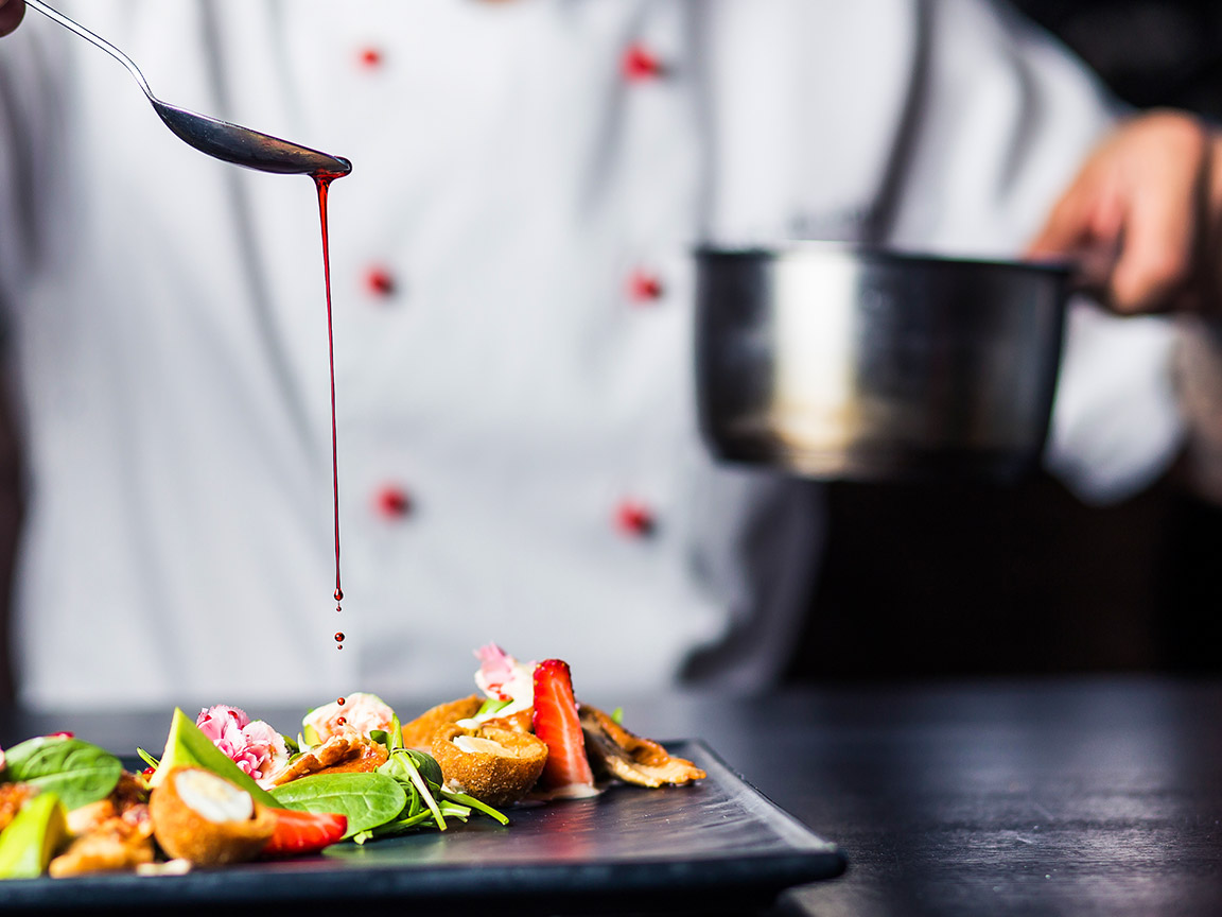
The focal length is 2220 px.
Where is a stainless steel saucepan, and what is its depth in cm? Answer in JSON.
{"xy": [875, 361], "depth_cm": 90.4}
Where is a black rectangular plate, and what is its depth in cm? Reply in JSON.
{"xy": [435, 870], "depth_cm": 61.1}
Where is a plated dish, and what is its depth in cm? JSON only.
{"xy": [323, 810], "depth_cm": 68.8}
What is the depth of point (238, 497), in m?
1.280
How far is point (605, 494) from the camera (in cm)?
125.5
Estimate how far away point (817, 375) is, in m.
0.914
